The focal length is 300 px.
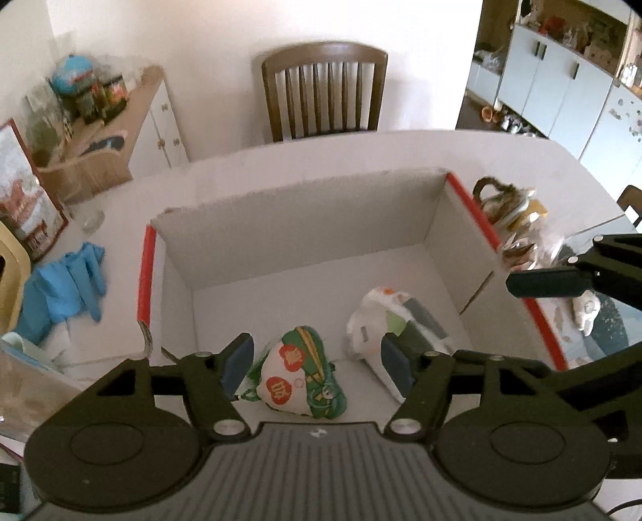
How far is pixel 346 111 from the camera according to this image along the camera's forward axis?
40.95 inches

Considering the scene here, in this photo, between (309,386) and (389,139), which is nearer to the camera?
(309,386)

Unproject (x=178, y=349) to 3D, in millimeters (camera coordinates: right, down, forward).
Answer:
(-115, 68, 223)

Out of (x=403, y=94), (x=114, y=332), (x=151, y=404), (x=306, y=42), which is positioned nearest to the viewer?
(x=151, y=404)

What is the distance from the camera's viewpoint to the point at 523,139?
52.0 centimetres

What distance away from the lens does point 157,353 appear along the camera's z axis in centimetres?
17.8

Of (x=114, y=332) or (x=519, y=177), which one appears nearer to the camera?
(x=114, y=332)

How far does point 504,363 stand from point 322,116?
1.134 metres

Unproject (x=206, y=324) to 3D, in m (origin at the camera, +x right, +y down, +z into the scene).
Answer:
(-0.113, 0.058, 0.286)

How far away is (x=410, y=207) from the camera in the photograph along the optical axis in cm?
28.6

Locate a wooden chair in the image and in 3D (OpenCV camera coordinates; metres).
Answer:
[324, 52], at (0.021, -0.718, 0.818)

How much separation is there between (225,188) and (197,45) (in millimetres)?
742

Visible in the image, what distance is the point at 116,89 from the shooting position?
56.7 cm

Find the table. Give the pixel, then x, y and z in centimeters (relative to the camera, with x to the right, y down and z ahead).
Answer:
(401, 148), at (14.0, -19.6, 46.0)

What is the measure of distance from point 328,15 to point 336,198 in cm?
95.1

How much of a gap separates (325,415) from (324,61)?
1027mm

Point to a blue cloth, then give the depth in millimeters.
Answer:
(64,289), 266 millimeters

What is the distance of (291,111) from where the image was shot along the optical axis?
97.1 cm

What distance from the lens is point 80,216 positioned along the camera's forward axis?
0.341m

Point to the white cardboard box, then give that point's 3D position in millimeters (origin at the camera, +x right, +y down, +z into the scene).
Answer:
(305, 225), at (-11, -39, 277)

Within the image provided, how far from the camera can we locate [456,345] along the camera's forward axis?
0.267 meters
